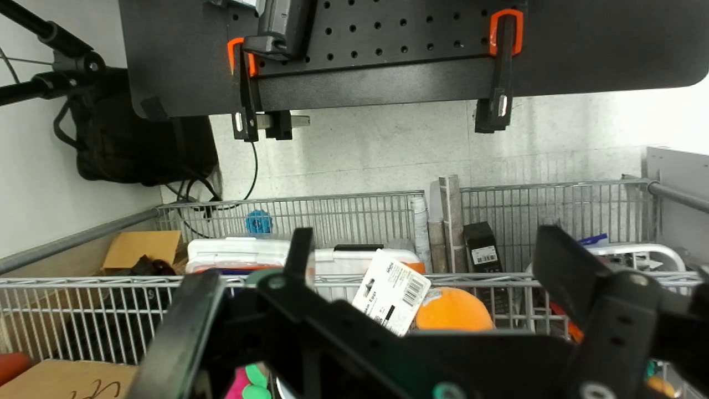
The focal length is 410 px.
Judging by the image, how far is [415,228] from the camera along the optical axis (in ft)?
3.434

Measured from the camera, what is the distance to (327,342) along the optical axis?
0.085m

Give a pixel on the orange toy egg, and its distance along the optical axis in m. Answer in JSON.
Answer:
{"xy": [457, 311], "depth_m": 0.447}

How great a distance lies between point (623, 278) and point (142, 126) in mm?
1078

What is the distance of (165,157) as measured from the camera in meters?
1.057

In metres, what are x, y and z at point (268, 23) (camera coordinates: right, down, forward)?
(-0.079, -0.164, 0.379)

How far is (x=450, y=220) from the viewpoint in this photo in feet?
3.300

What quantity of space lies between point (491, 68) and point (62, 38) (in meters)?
0.427

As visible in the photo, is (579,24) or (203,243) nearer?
(579,24)

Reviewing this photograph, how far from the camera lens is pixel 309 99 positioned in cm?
44.5

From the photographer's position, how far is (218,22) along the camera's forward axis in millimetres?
441

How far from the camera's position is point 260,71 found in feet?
1.438

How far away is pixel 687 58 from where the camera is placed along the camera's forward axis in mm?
367

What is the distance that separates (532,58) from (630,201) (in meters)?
0.831

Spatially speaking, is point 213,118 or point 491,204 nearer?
point 491,204

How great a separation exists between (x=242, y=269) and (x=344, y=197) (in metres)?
0.331

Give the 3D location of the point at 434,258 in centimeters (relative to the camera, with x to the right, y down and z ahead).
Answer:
(21.2, 15.4, 106.5)
